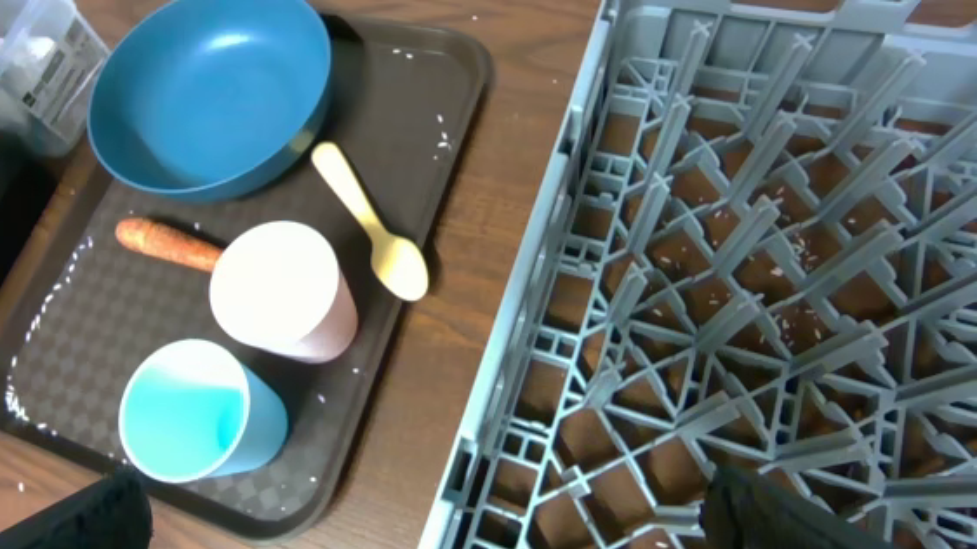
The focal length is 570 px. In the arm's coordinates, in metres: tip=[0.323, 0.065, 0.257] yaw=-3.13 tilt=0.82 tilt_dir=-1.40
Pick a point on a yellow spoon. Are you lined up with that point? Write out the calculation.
Yellow spoon: at (398, 268)
Spot straight below the gripper: (494, 530)
Offset right in the picture ~ -0.055 m
Offset up in the picture ~ 0.166 m
Picture right, in the arm's axes = (cos(yaw), sin(yaw)) = (cos(-3.13), sin(-3.13)) = (-1.000, -0.012)
Picture up, in the arm's axes = (-sin(yaw), cos(yaw)) = (0.012, -1.000)
Move = offset right * picture right + offset up * picture up = -0.055 * (-1.000, -0.012) + 0.166 * (0.012, -1.000) = (0.057, -0.165) m
New position = tip + move = (0.323, 0.065) + (0.057, -0.165) = (0.380, -0.100) m
Length of the move = sqrt(0.057**2 + (-0.165)**2) = 0.175 m
Lined up (within 0.02 m)? 0.175 >= 0.02, so no
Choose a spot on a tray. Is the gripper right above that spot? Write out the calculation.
Tray: at (113, 303)
Spot straight below the gripper: (494, 530)
Offset right in the picture ~ -0.286 m
Offset up in the picture ~ 0.164 m
Picture right, in the arm's axes = (cos(yaw), sin(yaw)) = (cos(-3.13), sin(-3.13)) = (-1.000, -0.012)
Picture up, in the arm's axes = (-sin(yaw), cos(yaw)) = (0.012, -1.000)
Move = offset right * picture right + offset up * picture up = -0.286 * (-1.000, -0.012) + 0.164 * (0.012, -1.000) = (0.288, -0.161) m
New position = tip + move = (0.323, 0.065) + (0.288, -0.161) = (0.611, -0.096) m
Length of the move = sqrt(0.288**2 + (-0.161)**2) = 0.330 m
Lined up (within 0.02 m)? 0.330 >= 0.02, so no
